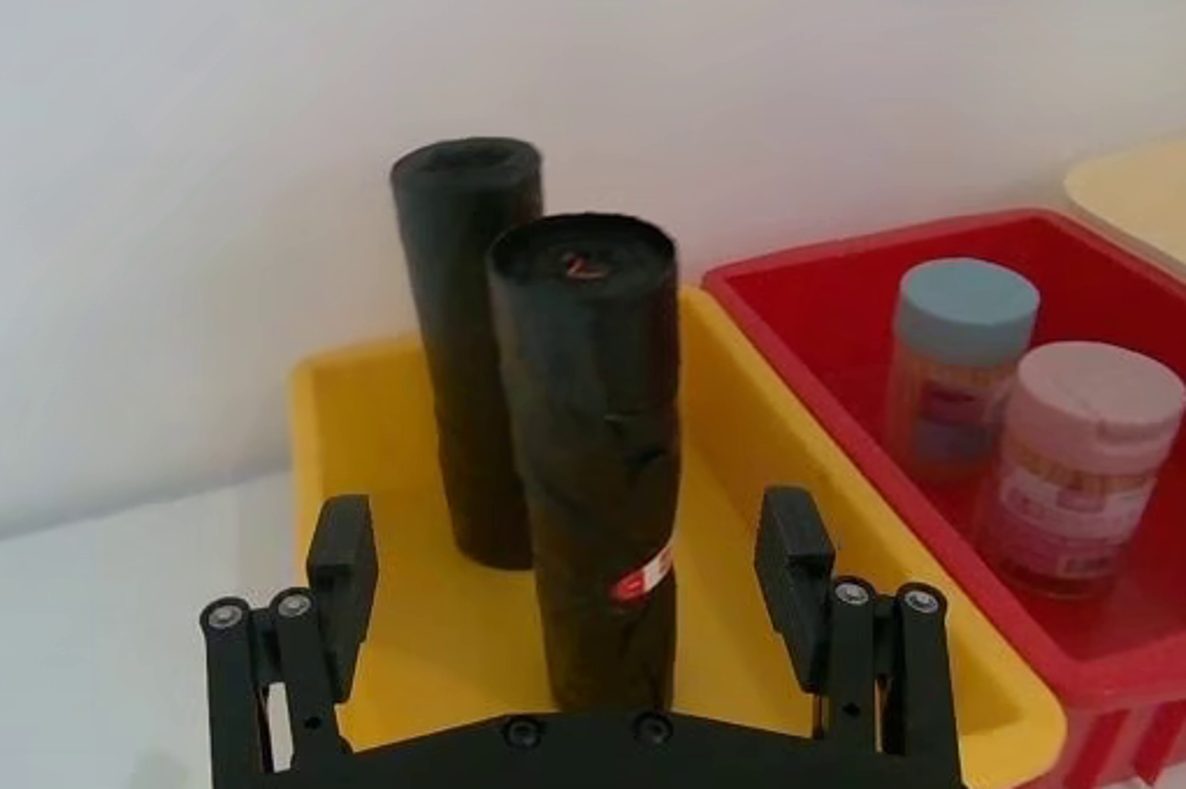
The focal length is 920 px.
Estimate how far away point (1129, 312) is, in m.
0.387
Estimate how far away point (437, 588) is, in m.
0.353
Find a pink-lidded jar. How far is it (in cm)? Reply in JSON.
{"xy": [1094, 411], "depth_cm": 28.6}
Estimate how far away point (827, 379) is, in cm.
44.1
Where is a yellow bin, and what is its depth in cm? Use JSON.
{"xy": [451, 655], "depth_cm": 32.3}
